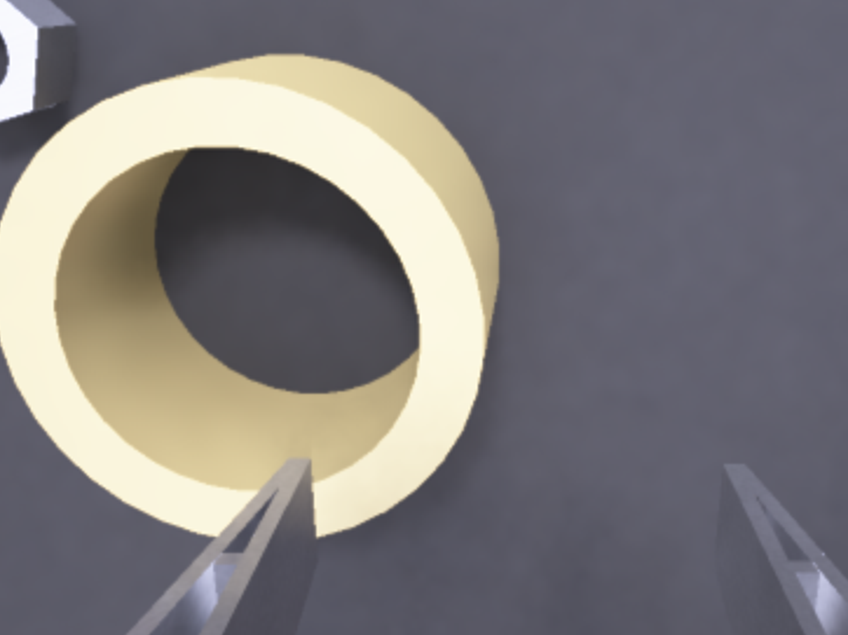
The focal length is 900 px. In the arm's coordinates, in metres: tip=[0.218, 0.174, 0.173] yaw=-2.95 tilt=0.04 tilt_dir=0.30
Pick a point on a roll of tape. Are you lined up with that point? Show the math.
Roll of tape: at (148, 366)
Where the gripper would land: (535, 276)
Gap right in the image ≈ -0.092 m
Gap up in the image ≈ -0.018 m
Image right, in the arm's axes = (cos(yaw), sin(yaw)) = (cos(-2.95), sin(-2.95)) = (-0.982, -0.190)
Image up, in the arm's axes = (-sin(yaw), cos(yaw)) = (0.190, -0.982)
Move = gap right × image right + gap up × image up = -0.092 × (-0.982, -0.190) + (-0.018) × (0.190, -0.982) = (0.087, 0.035) m
Target = tip + move = (0.218, 0.174) + (0.087, 0.035) = (0.305, 0.209) m
Length of the move = √(0.087² + 0.035²) = 0.094 m
Lined up (within 0.02 m)? 0.094 ≥ 0.02, so no
